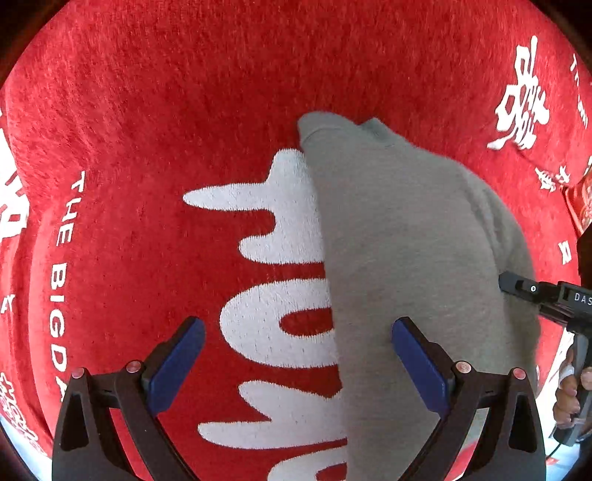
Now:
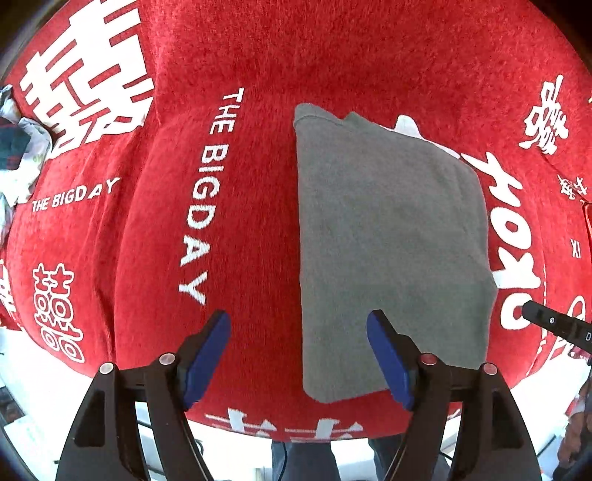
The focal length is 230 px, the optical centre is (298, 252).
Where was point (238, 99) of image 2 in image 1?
[80, 188]
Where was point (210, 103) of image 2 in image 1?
[64, 195]
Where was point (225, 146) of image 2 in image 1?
[64, 266]
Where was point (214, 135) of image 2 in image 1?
[58, 247]
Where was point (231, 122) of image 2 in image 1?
[71, 227]
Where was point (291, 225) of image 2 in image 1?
hidden
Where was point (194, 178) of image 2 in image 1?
[49, 308]
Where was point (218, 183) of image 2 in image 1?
[63, 318]
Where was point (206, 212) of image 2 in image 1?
[62, 353]
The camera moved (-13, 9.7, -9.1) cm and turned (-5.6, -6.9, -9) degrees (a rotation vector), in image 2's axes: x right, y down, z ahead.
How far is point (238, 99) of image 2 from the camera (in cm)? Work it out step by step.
In image 1: (80, 188)
Lens distortion: too large to triangulate
Depth ≈ 27.7 cm
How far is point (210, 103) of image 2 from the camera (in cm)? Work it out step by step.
In image 1: (64, 195)
Lens distortion: too large to triangulate
Depth ≈ 28.3 cm
